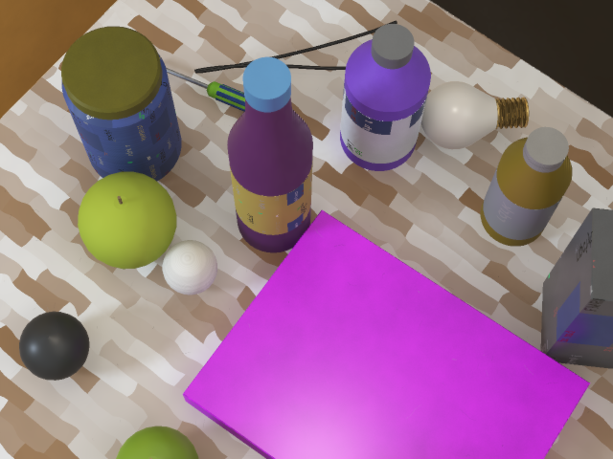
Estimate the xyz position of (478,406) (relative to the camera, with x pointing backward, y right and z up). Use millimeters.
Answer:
(-809, 127, -132)

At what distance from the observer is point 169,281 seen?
841 mm

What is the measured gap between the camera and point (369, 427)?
0.802 m

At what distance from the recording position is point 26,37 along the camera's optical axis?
1.261 meters

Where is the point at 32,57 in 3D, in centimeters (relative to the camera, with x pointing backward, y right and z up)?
(-129.8, -32.6, 20.4)

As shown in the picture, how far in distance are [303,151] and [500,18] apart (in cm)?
69.7

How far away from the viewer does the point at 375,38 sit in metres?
0.779

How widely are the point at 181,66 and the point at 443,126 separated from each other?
236 millimetres

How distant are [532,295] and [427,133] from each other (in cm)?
15.5

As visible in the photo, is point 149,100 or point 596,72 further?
point 596,72

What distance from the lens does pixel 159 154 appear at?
2.819ft

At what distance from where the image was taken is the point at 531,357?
82.3 centimetres

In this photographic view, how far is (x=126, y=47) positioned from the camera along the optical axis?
795mm

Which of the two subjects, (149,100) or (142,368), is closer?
(149,100)

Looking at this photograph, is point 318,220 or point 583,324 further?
point 318,220

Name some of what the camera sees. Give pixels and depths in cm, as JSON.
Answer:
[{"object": "bottle", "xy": [527, 187], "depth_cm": 79.3}, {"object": "jar", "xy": [122, 102], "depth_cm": 77.9}]

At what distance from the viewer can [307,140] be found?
0.752m

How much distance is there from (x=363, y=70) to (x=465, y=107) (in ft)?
0.361
